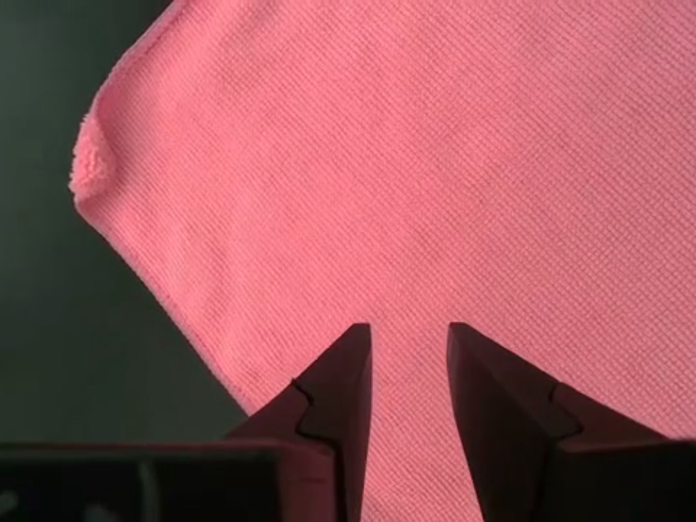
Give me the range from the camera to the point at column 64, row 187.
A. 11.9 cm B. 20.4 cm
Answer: B.
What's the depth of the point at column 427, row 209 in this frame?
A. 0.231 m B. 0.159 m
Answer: B.
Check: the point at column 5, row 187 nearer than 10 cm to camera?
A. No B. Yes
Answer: A.
